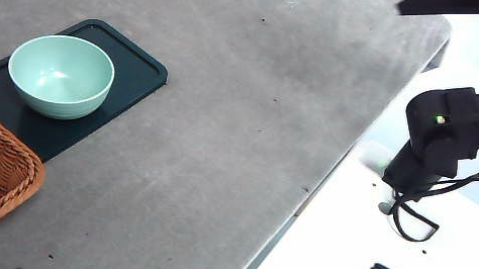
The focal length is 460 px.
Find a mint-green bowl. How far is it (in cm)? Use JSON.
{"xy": [62, 75], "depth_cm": 60.8}
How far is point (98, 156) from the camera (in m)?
0.558
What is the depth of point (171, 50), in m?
0.708
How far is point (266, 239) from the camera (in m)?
0.534
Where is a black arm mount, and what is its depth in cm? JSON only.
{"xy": [456, 127], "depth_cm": 50.9}
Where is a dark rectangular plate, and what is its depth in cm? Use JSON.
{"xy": [127, 77], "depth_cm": 64.7}
